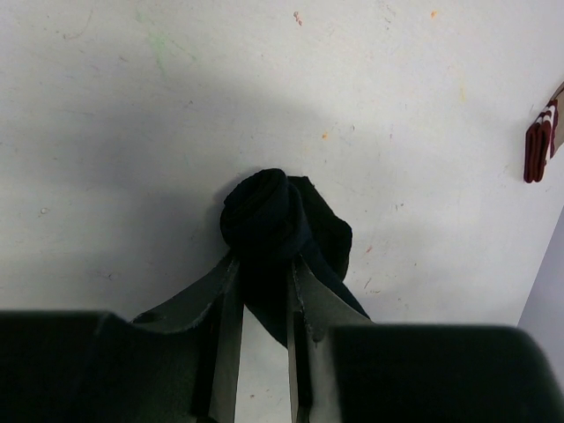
I'd like the distance from the camera to the rolled black sock at (264, 215). I need it in m.

About 0.136 m

Tell me which of the spot at pixel (300, 283) and the spot at pixel (236, 264) sits nearer to the lens.

The spot at pixel (300, 283)

For this image, determine the depth of the spot at pixel (98, 291). I need it in m.

About 0.130 m

Distance of the spot at pixel (111, 178) from the lens, in m?

About 0.122 m

If I'm looking through this camera, how far away is the spot at pixel (178, 25), in m?

About 0.121 m

